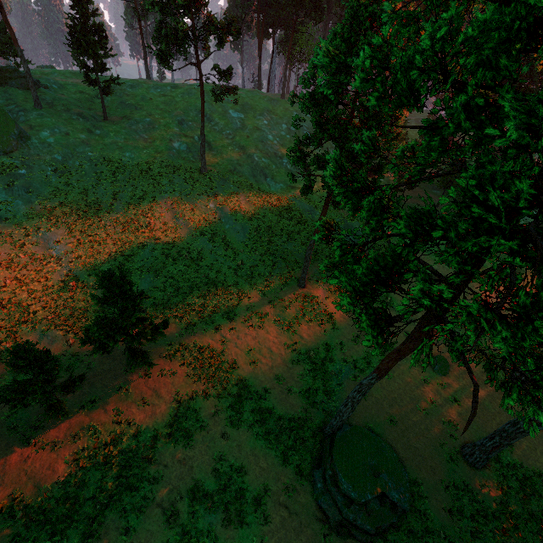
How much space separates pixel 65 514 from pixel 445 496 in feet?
68.7

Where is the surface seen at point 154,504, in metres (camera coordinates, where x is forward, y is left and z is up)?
(14.26, 6.13, -12.23)

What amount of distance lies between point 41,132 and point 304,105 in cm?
3247

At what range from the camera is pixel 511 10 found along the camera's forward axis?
5.25m

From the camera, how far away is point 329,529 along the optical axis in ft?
48.3

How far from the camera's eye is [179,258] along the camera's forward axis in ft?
92.7

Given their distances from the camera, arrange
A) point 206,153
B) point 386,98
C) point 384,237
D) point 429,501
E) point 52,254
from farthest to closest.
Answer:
point 206,153 > point 52,254 > point 429,501 > point 384,237 > point 386,98

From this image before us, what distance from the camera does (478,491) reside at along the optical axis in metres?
16.9

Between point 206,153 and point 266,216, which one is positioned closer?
point 266,216

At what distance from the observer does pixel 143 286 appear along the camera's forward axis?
25.3 metres

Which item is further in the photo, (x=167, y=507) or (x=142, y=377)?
(x=142, y=377)

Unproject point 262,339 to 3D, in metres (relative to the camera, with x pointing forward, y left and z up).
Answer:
(23.44, 0.77, -5.90)

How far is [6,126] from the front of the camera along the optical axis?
28.4 metres

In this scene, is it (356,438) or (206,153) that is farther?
(206,153)

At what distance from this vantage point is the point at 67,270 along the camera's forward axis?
961 inches

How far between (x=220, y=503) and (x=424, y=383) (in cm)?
1730

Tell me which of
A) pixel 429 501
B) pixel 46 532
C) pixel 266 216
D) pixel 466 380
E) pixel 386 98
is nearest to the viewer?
pixel 386 98

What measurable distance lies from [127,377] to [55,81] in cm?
4817

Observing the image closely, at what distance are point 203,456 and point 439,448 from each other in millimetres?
15836

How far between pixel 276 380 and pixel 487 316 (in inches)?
714

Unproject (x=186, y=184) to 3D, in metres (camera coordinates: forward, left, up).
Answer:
(34.00, 10.68, 10.89)

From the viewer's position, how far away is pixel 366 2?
1359 centimetres

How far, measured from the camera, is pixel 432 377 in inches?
892
